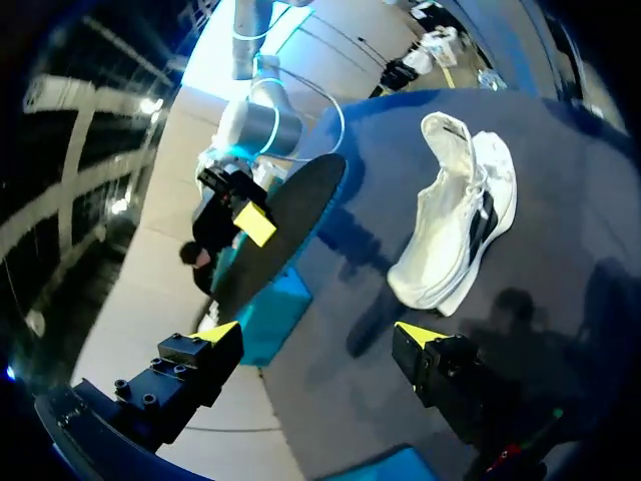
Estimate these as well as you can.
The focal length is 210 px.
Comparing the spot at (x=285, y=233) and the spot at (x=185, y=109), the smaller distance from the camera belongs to the spot at (x=285, y=233).
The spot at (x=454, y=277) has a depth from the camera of 21 cm.
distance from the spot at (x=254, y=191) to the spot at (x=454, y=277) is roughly 26 cm
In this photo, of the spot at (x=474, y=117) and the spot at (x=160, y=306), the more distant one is the spot at (x=160, y=306).
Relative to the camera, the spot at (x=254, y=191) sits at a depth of 25 cm.
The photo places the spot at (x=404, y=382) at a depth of 26 cm.
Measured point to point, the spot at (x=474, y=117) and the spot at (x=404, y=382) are 50 cm apart.
